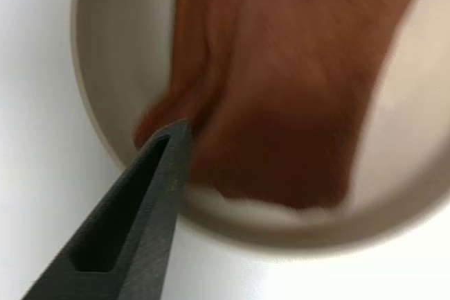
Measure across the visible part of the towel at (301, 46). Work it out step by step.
True size ≈ 10.4 cm
Edges: (174, 19), (381, 64)
Size in the image = √((381 − 174)² + (64 − 19)²) = 212 px
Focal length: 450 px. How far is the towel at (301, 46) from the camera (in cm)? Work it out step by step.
Depth = focal length × true size ÷ size in the image = 450 × 10.4 ÷ 212 = 22.1 cm
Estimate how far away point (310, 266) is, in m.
0.248
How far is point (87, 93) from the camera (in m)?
0.210
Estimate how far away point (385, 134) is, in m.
0.242
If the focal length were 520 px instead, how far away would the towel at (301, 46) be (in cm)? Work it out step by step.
Depth = focal length × true size ÷ size in the image = 520 × 10.4 ÷ 212 = 25.5 cm
